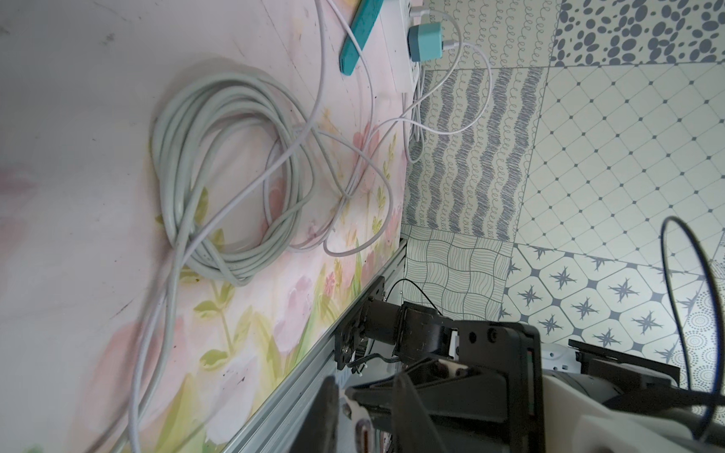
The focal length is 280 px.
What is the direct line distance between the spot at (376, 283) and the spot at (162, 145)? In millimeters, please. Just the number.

430

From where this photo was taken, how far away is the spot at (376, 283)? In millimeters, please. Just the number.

538

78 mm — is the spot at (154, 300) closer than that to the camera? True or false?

false

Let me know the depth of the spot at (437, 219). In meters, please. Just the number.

0.717

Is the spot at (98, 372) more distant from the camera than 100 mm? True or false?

true

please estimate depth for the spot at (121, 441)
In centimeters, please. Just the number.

15.9

